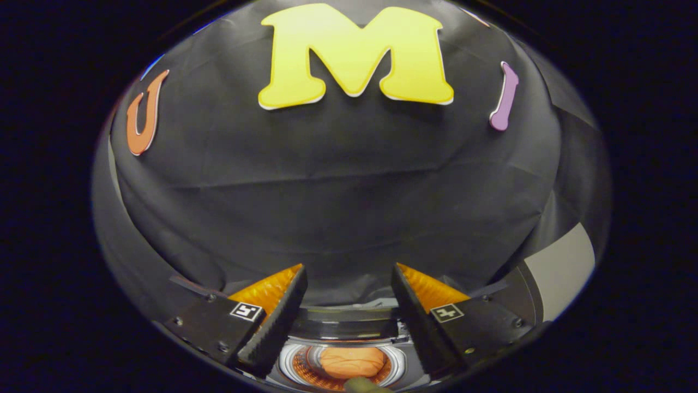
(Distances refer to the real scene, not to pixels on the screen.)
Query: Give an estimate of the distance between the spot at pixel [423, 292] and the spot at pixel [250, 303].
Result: ~4.7 inches
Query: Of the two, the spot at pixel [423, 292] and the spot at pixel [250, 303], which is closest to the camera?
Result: The spot at pixel [250, 303]
